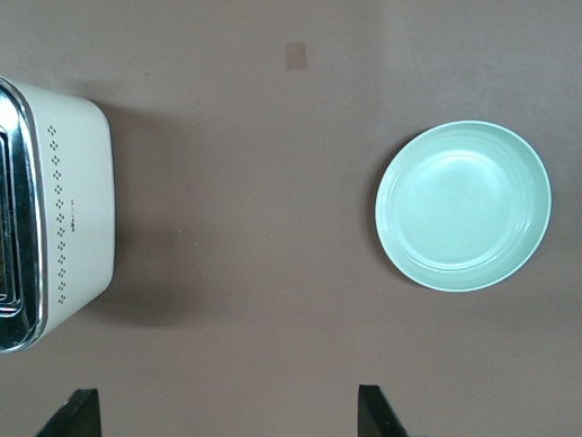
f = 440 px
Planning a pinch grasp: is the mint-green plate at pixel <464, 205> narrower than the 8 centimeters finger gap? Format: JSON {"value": false}
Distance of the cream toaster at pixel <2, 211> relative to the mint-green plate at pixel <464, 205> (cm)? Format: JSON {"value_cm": 48.5}
